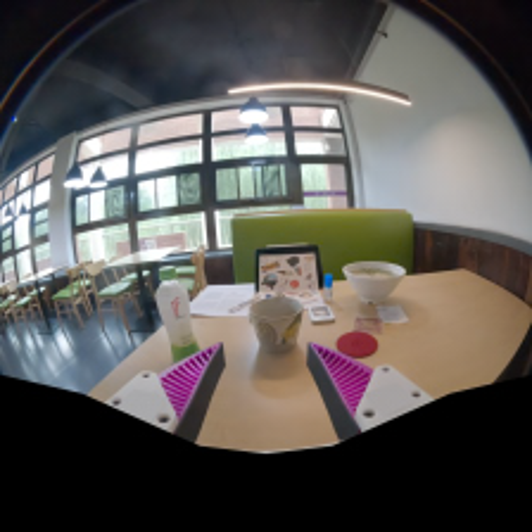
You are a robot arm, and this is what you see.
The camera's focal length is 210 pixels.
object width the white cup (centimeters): 8.9
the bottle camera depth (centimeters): 32.2
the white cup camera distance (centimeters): 36.0
